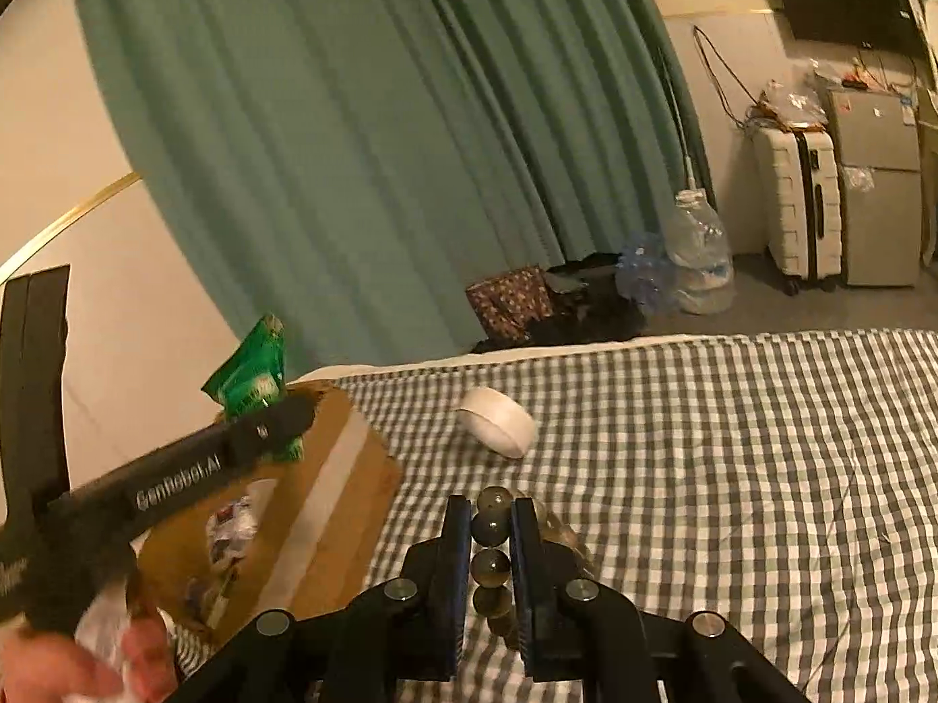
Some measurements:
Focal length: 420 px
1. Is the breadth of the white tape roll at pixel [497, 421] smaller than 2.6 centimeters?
No
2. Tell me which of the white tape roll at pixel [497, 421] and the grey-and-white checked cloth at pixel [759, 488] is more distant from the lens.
The white tape roll
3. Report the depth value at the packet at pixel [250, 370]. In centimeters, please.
20.1 centimeters
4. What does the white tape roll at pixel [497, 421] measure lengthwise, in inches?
3.3 inches
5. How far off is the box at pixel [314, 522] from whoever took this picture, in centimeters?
31.1 centimeters
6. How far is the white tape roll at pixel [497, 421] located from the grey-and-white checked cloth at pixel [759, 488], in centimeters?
24.0 centimeters
